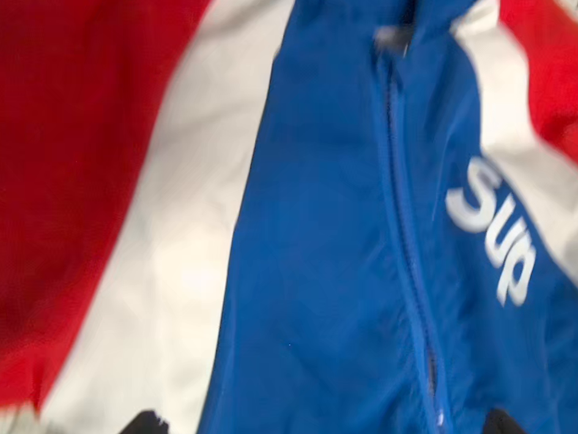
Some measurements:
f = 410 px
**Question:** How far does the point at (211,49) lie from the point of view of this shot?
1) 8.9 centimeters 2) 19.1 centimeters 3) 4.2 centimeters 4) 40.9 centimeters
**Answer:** 2

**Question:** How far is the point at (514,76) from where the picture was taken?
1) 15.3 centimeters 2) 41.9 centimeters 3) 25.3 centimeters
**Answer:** 3

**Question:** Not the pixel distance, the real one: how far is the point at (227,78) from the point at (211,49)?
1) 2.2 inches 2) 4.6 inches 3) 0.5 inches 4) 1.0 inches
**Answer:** 3

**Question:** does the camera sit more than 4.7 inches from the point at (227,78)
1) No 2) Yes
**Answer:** 2

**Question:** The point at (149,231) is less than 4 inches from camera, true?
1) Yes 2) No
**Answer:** 2

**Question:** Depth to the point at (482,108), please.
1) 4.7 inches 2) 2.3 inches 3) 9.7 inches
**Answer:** 3

